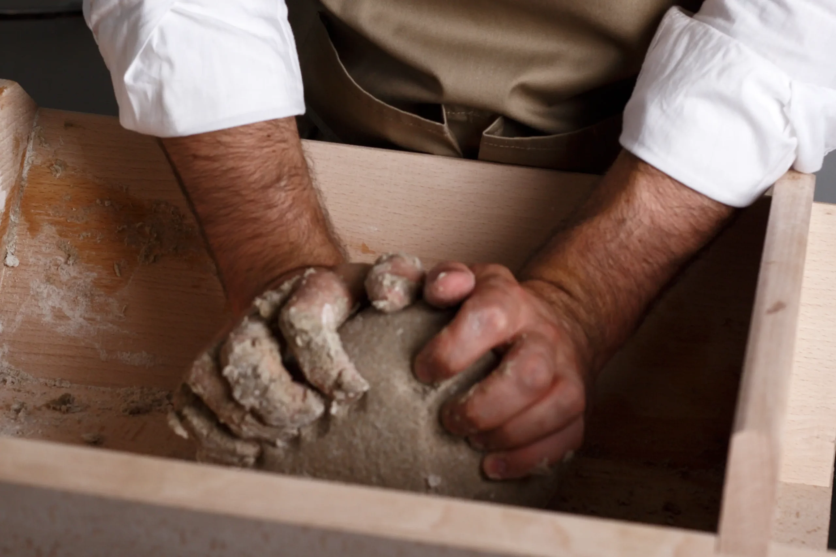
**Question:** camera to the dough at (399, 421) distance pls
**Answer:** 792 millimetres.

